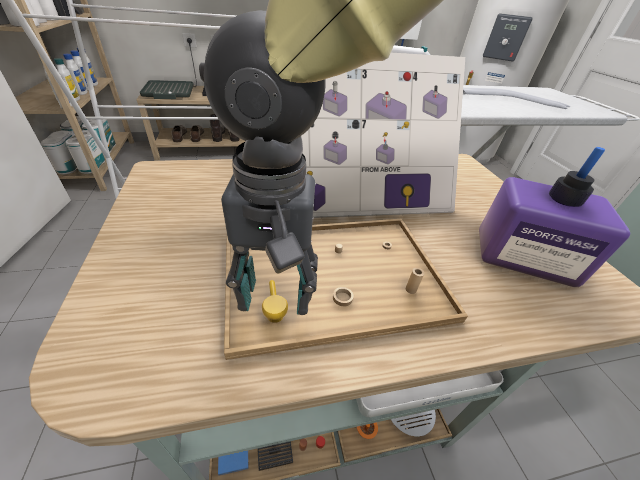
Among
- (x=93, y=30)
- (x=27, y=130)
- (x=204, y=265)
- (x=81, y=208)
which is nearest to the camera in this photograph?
(x=204, y=265)

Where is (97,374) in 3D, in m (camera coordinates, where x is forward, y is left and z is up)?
(0.342, 0.252, -0.152)

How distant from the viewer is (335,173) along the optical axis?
58.5 centimetres

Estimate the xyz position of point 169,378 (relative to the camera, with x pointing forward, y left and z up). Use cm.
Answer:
(34.5, 17.2, -15.8)

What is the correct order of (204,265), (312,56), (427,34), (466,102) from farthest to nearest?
(427,34) > (466,102) > (204,265) > (312,56)

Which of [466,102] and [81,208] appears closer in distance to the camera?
[466,102]

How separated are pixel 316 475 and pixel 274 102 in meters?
1.101

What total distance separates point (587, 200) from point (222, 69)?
1.864 feet

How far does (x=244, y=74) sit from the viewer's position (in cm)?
18.3

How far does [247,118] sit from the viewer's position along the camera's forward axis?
199 millimetres

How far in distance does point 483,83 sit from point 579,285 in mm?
2405

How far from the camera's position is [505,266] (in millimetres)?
519

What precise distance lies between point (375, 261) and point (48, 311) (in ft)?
4.914

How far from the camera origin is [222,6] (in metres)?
2.119

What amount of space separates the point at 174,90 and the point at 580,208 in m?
2.471

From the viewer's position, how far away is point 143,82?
2.312 metres

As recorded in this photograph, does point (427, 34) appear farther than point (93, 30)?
Yes

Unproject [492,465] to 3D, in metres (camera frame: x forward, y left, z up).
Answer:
(0.989, -0.564, -0.738)

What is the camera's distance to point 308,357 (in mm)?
377

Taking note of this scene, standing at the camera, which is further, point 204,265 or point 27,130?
point 27,130

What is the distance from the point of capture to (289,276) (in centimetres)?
46.8

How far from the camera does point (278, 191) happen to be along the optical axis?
249 millimetres

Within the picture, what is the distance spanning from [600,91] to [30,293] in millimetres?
3401
